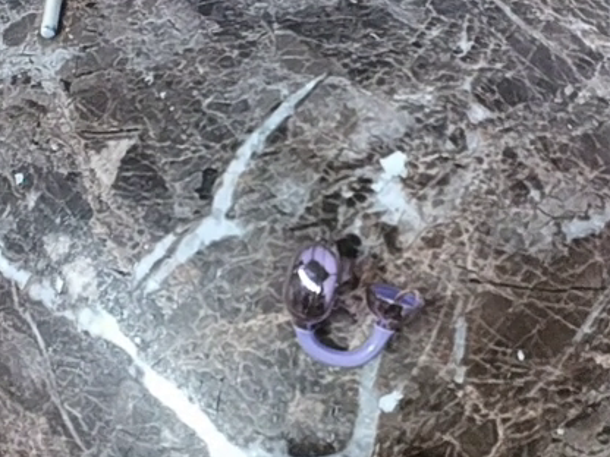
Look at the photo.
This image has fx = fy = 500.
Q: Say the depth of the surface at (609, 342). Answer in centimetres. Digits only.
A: 9.6
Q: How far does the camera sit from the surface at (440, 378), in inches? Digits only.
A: 4.0
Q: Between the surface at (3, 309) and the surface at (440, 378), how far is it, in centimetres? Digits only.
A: 12.3
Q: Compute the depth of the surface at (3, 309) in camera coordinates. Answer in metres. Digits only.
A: 0.131
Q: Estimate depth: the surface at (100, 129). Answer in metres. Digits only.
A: 0.139
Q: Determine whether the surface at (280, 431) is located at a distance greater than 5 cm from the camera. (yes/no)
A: yes
